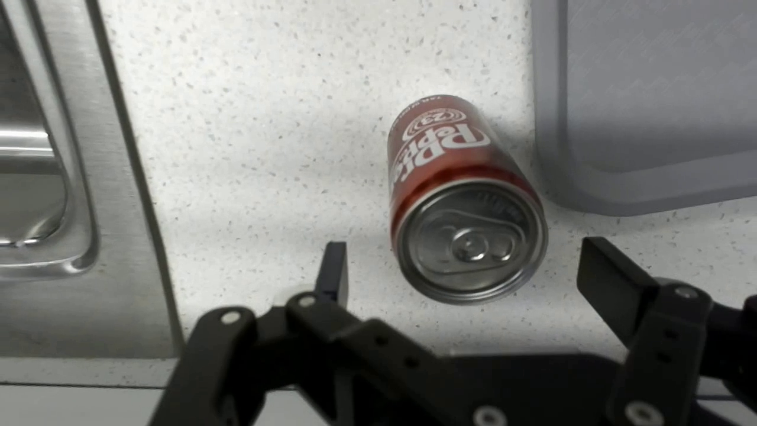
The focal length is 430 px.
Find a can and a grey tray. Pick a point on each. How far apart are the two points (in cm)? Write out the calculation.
Can: pixel (466, 212), depth ≈ 14.6 cm
Grey tray: pixel (645, 64), depth ≈ 22.0 cm
Offset across the image ≈ 13.0 cm
Depth offset = 22.0 - 14.6 = 7.4 cm
Total distance = √(offset across the image² + depth offset²) = √(13.0² + 7.4²) = 15.0 cm
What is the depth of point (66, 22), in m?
0.212
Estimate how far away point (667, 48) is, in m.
0.216
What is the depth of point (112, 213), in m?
0.264
